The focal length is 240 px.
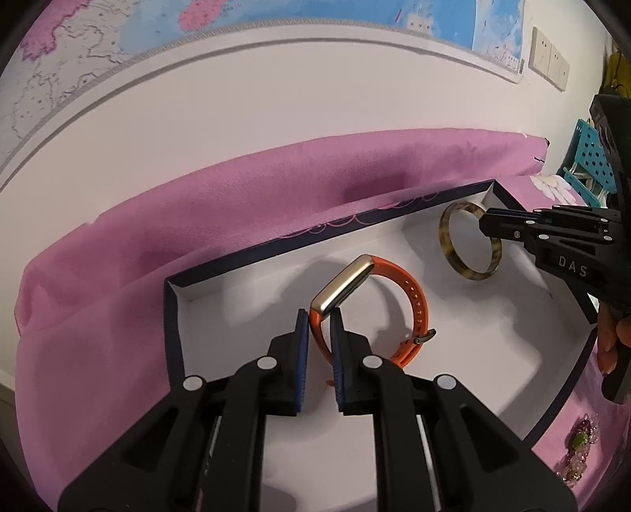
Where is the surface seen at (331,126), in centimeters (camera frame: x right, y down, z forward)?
(1.4, -11.7, 20.1)

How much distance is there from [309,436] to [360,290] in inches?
3.74

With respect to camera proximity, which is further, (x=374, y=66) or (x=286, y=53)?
(x=374, y=66)

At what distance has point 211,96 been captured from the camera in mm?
143

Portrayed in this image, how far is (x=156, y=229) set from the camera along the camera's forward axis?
6.95 inches

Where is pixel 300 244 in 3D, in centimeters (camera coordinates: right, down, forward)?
(-1.0, -0.6, 15.3)

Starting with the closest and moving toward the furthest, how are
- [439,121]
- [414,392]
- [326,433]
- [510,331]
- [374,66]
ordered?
1. [414,392]
2. [326,433]
3. [510,331]
4. [374,66]
5. [439,121]

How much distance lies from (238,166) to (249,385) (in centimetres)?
16.9

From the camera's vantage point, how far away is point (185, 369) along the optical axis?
107 millimetres

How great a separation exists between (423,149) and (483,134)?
134 mm

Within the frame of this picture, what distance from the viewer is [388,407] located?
57 millimetres

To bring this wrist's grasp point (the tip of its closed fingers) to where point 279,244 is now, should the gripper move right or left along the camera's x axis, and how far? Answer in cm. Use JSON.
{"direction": "left", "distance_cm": 2.3}

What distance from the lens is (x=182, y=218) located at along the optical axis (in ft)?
0.596

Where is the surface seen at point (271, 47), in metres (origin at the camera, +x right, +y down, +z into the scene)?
(-0.034, -0.154, 0.130)

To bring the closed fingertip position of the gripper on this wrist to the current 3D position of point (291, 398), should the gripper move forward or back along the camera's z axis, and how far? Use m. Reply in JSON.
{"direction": "back", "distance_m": 0.064}

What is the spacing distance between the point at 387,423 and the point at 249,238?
130 mm

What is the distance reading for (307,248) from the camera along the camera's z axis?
0.156 meters

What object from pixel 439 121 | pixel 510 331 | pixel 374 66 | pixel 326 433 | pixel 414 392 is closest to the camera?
pixel 414 392

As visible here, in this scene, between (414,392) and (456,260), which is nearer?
(414,392)

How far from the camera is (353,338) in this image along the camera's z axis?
0.313 ft

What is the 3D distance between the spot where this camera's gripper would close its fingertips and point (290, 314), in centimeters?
2.1

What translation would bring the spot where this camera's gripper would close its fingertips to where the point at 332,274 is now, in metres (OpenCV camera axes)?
(0.011, -0.021, 0.030)

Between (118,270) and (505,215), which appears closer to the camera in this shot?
(505,215)

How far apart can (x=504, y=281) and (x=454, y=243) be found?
56 mm

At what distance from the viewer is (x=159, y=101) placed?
0.412 feet

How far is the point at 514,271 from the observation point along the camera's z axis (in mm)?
159
